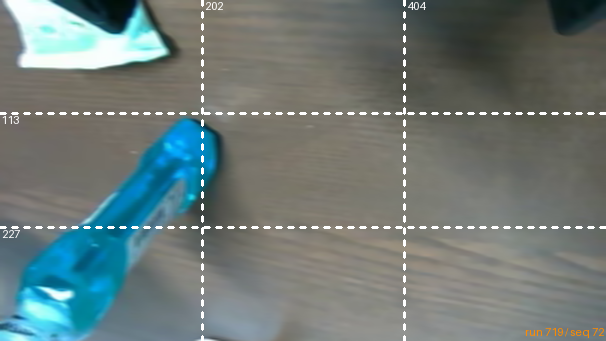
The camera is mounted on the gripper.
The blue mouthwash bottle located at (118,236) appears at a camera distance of 22.4 centimetres.
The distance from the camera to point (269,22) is 22.5 centimetres.
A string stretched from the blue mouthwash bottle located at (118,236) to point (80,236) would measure 1.6 centimetres.
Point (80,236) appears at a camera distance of 21.7 centimetres.
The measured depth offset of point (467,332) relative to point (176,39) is 7.2 centimetres.
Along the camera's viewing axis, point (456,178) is 24.2 centimetres out.
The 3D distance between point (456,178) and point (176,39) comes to 17.7 centimetres.
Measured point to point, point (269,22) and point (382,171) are 10.5 centimetres apart.
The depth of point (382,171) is 25.8 centimetres.
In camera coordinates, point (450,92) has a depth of 21.3 centimetres.
